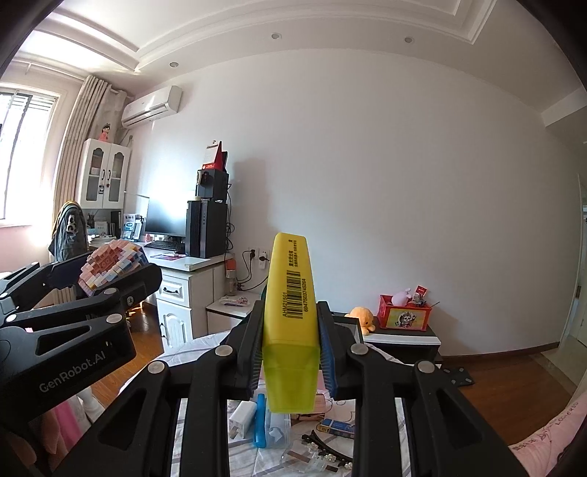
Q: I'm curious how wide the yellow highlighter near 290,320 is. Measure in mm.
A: approximately 24 millimeters
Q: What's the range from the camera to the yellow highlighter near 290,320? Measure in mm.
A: approximately 95 millimeters
